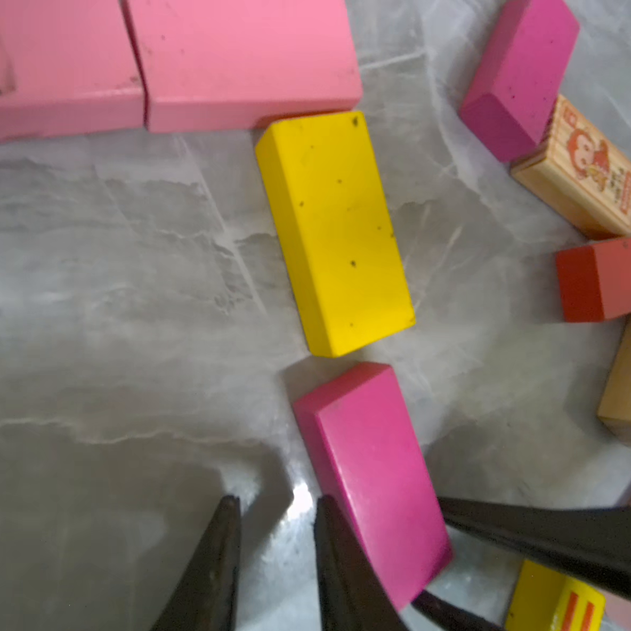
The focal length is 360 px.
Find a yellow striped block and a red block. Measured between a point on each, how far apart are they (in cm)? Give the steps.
Yellow striped block: at (553, 603), depth ≈ 12.8 cm
Red block: at (614, 277), depth ≈ 14.6 cm
Gap in the image plane ≈ 11.7 cm
Depth gap = 14.6 − 12.8 = 1.8 cm
Straight-line distance = √(gap in the image plane² + depth gap²) = √(11.7² + 1.8²) = 11.8 cm
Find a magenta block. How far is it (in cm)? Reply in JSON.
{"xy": [371, 476], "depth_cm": 9.8}
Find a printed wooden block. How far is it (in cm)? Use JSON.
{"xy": [581, 166], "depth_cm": 14.1}
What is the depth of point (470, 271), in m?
0.137
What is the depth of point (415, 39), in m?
0.131
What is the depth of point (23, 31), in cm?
7.2
